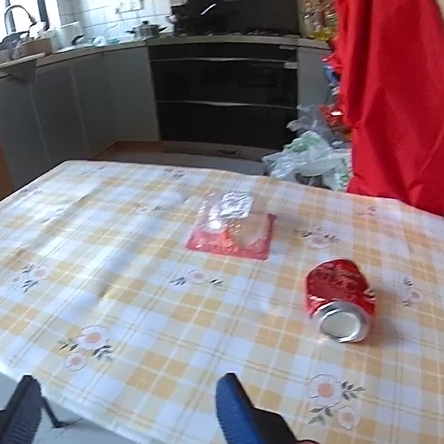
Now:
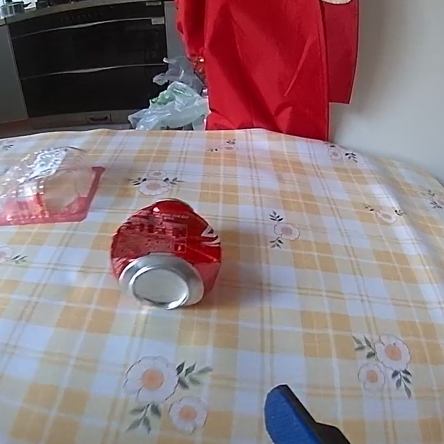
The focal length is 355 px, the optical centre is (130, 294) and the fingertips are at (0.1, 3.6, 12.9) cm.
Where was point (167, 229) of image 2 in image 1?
[343, 282]
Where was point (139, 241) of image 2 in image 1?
[324, 287]
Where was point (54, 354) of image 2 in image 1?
[255, 363]
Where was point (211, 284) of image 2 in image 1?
[370, 328]
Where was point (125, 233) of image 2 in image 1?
[314, 279]
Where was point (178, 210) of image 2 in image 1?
[350, 269]
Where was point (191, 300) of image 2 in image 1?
[357, 338]
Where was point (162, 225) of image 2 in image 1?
[340, 278]
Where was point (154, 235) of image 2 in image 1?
[333, 284]
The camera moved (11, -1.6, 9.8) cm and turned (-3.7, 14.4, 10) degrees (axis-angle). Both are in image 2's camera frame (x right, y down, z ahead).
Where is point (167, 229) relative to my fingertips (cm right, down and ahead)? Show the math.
Match in image 1: (343, 282)
Lens distortion: too large to triangulate
Estimated depth ≈ 31.1 cm
Right of the camera ≈ 3.4 cm
Down from the camera ≈ -5.7 cm
From the fingertips = (right, down, depth) − fingertips = (3.4, -5.7, 31.1) − (0.1, 3.6, 12.9) = (3.3, -9.3, 18.2) cm
Between the fingers? no
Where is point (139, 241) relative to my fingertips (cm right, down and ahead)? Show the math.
Match in image 1: (324, 287)
Lens distortion: too large to triangulate
Estimated depth ≈ 31.2 cm
Right of the camera = (x − centre x) × depth ÷ focal length = (139 − 130) × 31.2 ÷ 355 = 0.8 cm
Down from the camera = (y − centre y) × depth ÷ focal length = (241 − 294) × 31.2 ÷ 355 = -4.7 cm
From the fingertips = (right, down, depth) − fingertips = (0.8, -4.7, 31.2) − (0.1, 3.6, 12.9) = (0.7, -8.3, 18.3) cm
Between the fingers? no
